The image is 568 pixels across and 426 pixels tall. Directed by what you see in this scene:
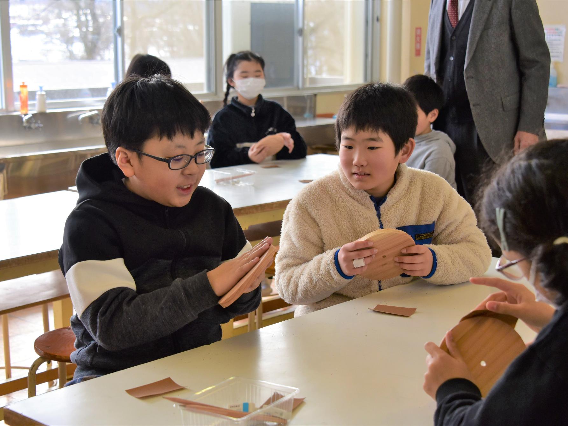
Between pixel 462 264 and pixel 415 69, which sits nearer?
pixel 462 264

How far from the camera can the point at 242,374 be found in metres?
1.12

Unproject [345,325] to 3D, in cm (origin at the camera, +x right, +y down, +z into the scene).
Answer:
(13, 24, 134)

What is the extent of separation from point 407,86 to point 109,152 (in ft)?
6.12

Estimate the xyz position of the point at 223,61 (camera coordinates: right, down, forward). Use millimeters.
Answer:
(-511, -1279, 5417)

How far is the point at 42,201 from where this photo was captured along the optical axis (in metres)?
2.62

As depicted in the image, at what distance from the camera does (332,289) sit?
161cm

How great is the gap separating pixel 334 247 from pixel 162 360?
0.69 m

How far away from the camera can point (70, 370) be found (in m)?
2.54

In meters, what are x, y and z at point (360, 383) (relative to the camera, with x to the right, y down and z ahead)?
(0.13, 0.29, 1.08)

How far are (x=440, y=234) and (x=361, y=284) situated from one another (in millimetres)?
273

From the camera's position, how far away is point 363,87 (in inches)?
71.7

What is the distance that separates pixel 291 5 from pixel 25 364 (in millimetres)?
4000

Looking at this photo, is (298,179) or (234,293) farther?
(298,179)

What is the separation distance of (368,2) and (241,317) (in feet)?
14.3

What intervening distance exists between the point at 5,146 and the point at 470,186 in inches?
111

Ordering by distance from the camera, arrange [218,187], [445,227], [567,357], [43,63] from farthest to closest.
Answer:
[43,63], [218,187], [445,227], [567,357]

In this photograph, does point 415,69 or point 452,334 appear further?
point 415,69

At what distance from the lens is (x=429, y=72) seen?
11.0 ft

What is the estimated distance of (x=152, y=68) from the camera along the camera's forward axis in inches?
128

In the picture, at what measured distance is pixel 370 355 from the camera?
1192mm

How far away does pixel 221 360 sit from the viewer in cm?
118

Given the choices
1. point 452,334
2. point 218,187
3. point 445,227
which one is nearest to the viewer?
point 452,334
